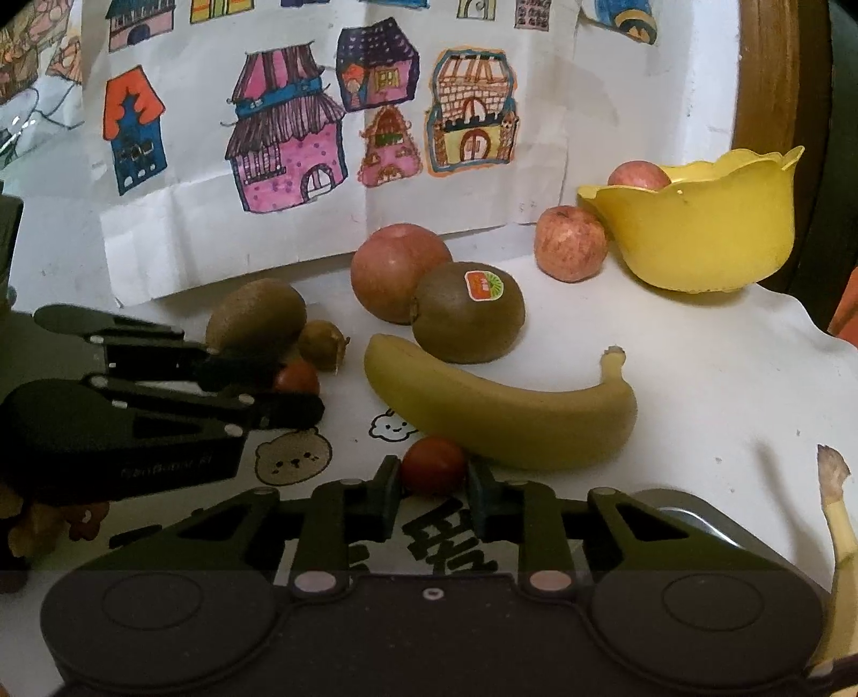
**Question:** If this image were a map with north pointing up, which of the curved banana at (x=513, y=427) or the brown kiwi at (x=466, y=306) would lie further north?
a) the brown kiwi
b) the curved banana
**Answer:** a

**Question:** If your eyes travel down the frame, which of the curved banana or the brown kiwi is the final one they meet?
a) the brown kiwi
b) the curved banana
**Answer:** b

